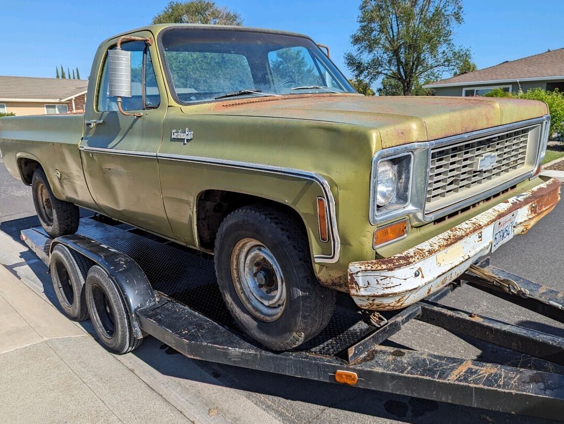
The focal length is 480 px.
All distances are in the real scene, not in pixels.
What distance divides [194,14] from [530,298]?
37.3 meters

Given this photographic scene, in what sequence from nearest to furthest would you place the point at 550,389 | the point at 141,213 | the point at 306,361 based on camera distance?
the point at 550,389 < the point at 306,361 < the point at 141,213

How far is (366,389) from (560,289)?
2417mm

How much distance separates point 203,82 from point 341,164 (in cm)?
158

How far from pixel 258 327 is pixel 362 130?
51.7 inches

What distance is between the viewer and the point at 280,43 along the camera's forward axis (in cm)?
382

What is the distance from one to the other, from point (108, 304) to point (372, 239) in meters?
2.26

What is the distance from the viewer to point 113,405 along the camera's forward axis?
287cm

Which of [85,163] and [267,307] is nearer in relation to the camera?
[267,307]

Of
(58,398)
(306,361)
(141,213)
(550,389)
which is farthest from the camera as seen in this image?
(141,213)

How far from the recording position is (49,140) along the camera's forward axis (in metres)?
4.56

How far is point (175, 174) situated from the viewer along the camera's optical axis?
3.02 meters

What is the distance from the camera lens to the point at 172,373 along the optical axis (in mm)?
3249

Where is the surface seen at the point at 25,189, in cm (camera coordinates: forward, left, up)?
(1078, 576, 50)

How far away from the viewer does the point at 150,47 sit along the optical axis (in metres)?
3.28

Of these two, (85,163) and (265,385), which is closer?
(265,385)

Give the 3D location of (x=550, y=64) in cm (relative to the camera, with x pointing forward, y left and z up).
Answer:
(2357, -1320, 725)

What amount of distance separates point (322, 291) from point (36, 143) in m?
3.74

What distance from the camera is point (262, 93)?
339 cm

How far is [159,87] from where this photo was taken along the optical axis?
3201 millimetres

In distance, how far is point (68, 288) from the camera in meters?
4.14

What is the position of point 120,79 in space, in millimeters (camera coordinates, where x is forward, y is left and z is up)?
(3027, 1013, 836)

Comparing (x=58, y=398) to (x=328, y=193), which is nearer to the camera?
(x=328, y=193)
